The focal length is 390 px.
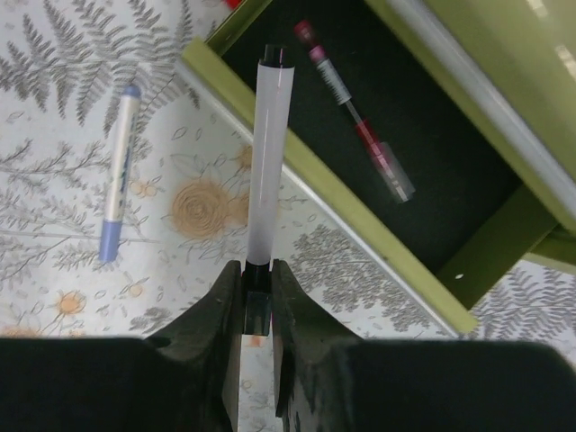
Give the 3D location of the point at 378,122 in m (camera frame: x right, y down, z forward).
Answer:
(0.064, -0.066, 0.283)

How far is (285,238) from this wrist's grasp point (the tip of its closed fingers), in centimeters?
15.4

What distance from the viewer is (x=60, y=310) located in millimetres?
274

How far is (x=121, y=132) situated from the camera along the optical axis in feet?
0.843

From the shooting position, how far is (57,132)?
0.257 metres

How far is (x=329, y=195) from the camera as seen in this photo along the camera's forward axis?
0.225 meters

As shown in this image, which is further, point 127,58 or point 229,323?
point 127,58

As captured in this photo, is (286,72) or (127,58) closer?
(286,72)

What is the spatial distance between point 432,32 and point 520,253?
17.0 centimetres

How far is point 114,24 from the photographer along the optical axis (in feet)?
0.837

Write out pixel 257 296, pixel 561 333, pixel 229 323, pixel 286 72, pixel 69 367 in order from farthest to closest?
pixel 561 333 → pixel 257 296 → pixel 286 72 → pixel 229 323 → pixel 69 367

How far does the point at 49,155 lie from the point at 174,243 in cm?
10.5

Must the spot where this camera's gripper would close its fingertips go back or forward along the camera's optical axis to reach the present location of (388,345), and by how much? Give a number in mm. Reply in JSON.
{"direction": "back", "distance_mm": 115}

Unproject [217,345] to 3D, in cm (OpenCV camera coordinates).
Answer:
(-1.3, 2.4, 7.1)

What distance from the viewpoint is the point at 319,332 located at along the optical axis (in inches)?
3.14

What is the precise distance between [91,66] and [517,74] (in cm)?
24.8

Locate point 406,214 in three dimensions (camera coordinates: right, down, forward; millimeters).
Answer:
(88, -1, 300)

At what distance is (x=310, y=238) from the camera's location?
0.307m

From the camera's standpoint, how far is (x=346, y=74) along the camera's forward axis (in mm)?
273

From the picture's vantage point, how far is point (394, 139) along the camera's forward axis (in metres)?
0.288

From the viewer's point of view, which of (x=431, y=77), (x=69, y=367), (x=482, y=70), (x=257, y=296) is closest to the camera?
(x=69, y=367)

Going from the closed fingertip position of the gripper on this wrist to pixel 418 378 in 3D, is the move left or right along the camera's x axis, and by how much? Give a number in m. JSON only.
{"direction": "right", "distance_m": 0.023}

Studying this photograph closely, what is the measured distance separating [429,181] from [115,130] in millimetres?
231

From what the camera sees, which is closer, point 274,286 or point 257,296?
point 274,286

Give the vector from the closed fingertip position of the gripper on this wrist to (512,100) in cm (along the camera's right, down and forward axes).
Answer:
(9.8, -6.5, 0.8)

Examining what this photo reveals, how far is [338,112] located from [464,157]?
10.4 centimetres

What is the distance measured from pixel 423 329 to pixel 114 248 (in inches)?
10.26
